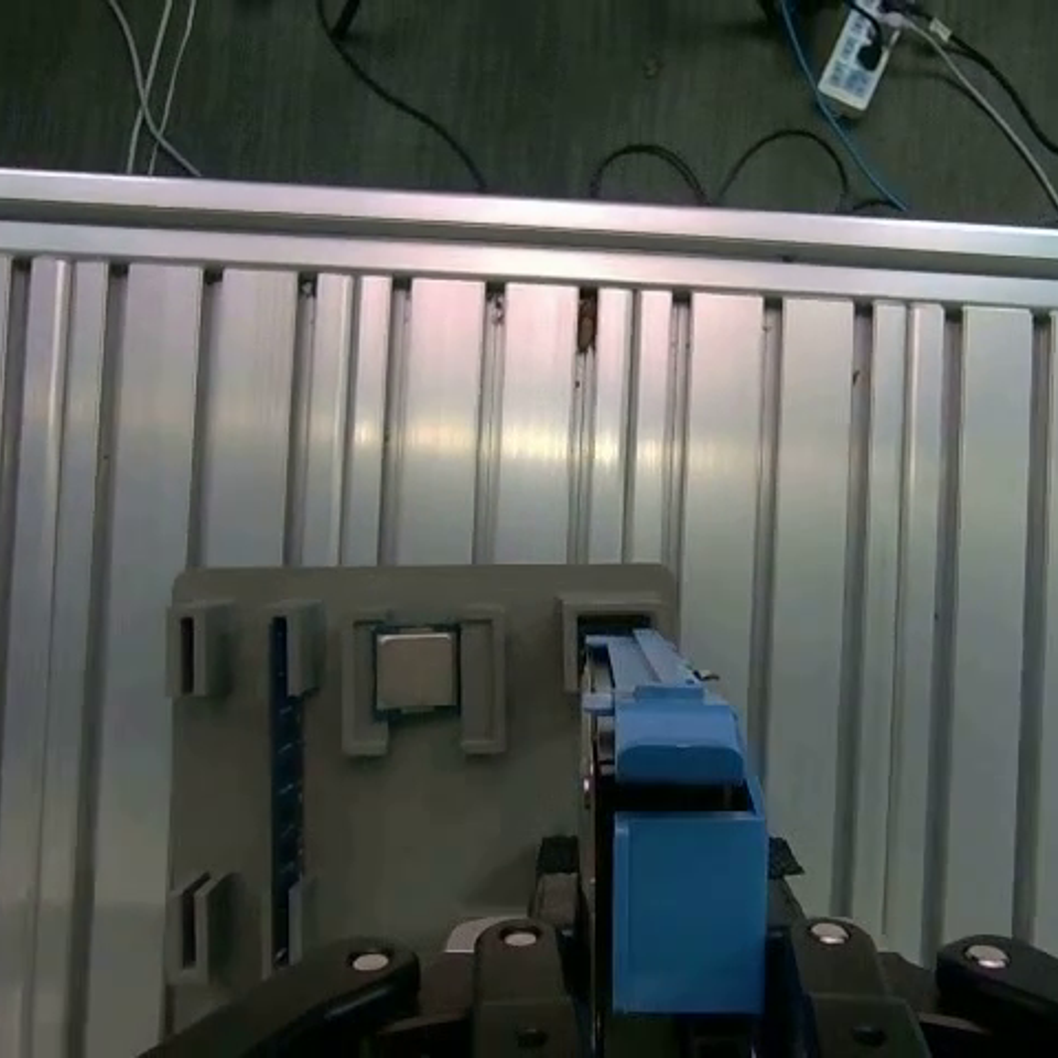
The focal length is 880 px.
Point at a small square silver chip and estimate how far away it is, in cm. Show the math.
Position in the image: (413, 668)
Opposite edges: (375, 671), (457, 671)
Span in the image = 457 - 375 = 82 px
Real span ≈ 3.2 cm
Distance from the camera = focal length · real span / span in the image = 880 · 3.2 / 82 = 34.3 cm
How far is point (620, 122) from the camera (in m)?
1.233
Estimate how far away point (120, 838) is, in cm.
36.1
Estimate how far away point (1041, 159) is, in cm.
125.8
